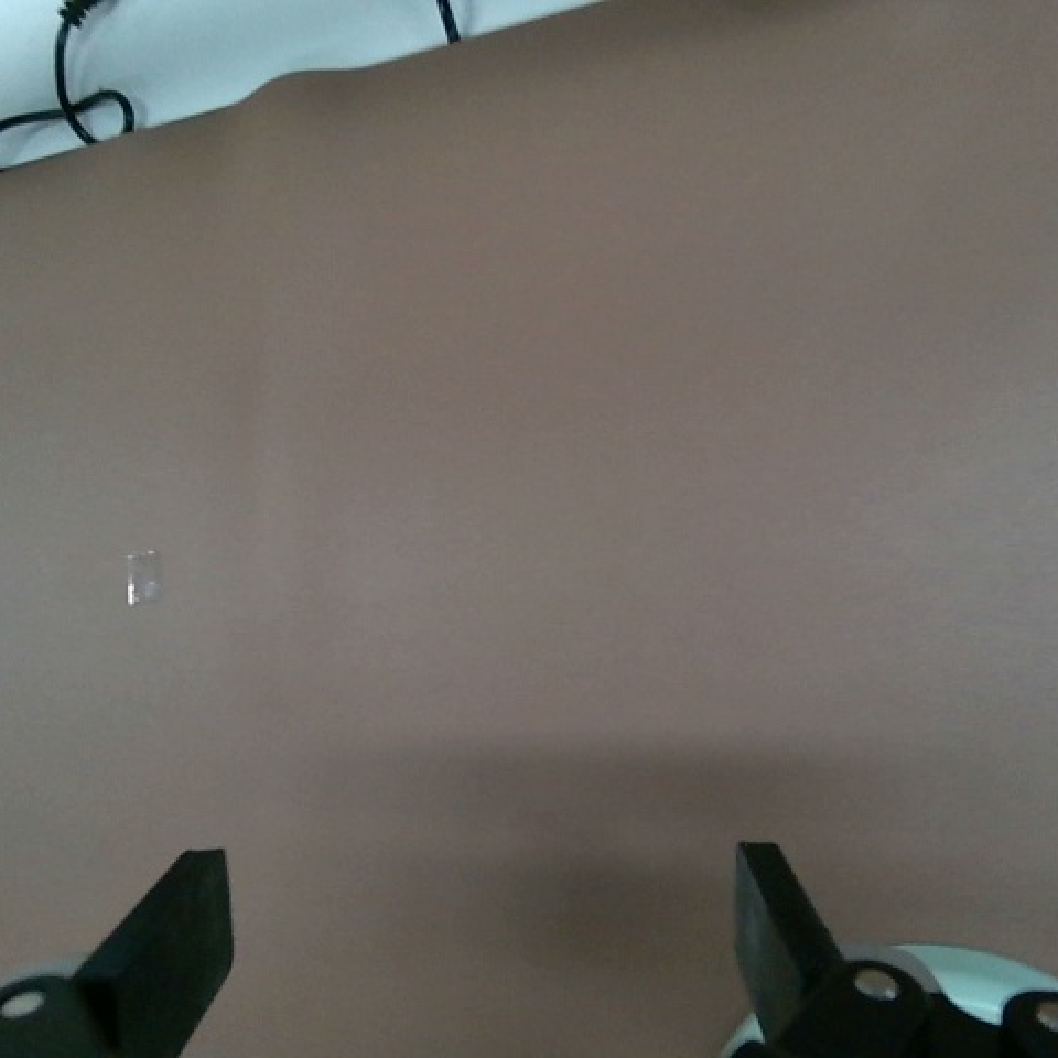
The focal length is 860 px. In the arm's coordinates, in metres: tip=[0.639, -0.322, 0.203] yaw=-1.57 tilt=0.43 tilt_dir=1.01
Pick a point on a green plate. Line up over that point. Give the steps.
Green plate: at (964, 979)
Spot straight below the gripper: (698, 745)
Offset right in the image: about 0.095 m
Offset up in the image: about -0.080 m
Image right, in the arm's axes = (cos(yaw), sin(yaw)) = (cos(-1.57), sin(-1.57)) = (0.001, -1.000)
Image up, in the arm's axes = (-sin(yaw), cos(yaw)) = (1.000, 0.001)
Move = offset right * image right + offset up * image up = 0.095 * (0.001, -1.000) + (-0.080) * (1.000, 0.001) = (-0.080, -0.095) m
New position = tip + move = (0.639, -0.322) + (-0.080, -0.095) = (0.559, -0.417) m
Distance to move = sqrt((-0.080)^2 + (-0.095)^2) = 0.124 m
Lined up already (within 0.02 m)? 0.124 >= 0.02, so no
